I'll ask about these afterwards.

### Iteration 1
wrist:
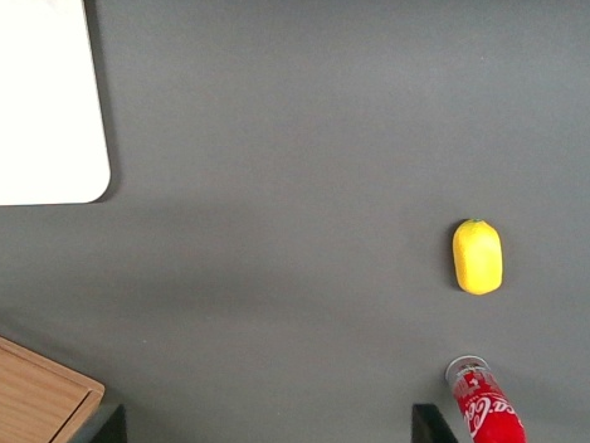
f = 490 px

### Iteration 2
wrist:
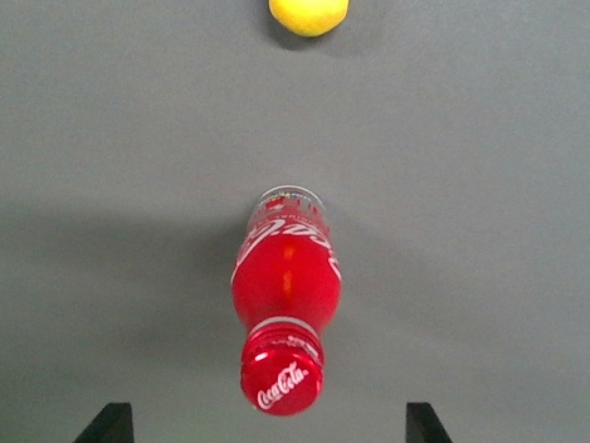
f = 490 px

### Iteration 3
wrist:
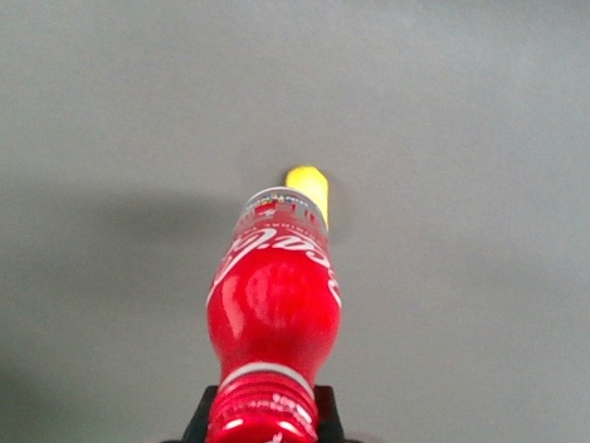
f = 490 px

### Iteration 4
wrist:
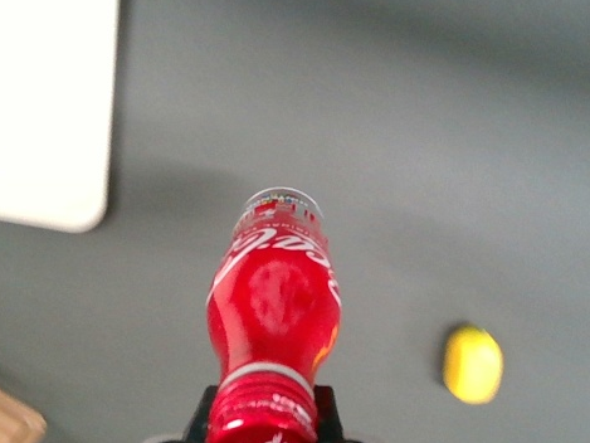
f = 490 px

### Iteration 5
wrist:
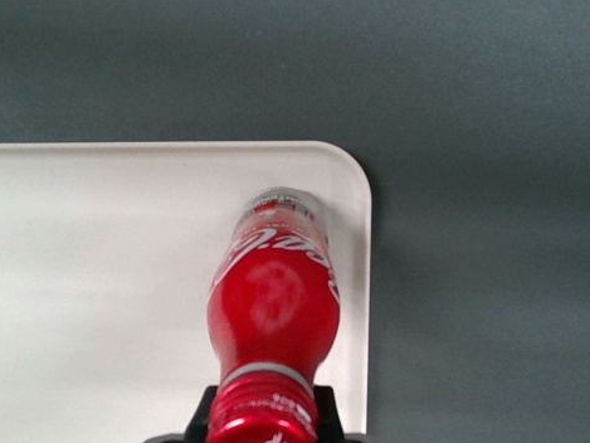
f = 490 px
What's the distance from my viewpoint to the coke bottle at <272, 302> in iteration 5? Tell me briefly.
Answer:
Its depth is about 15.4 centimetres.
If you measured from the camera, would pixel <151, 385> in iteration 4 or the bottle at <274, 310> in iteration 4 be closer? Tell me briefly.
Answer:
Should be the bottle at <274, 310> in iteration 4.
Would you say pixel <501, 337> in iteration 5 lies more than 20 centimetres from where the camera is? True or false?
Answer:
True.
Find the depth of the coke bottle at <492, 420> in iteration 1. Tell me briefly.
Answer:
Around 46.0 centimetres.
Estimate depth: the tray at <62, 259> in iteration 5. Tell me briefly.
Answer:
Around 30.6 centimetres.
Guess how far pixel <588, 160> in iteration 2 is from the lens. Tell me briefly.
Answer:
Approximately 32.0 centimetres.
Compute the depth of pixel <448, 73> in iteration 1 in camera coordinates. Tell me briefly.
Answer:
Its depth is about 49.1 centimetres.
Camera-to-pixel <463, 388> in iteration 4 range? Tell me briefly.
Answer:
Depth: 48.3 centimetres.
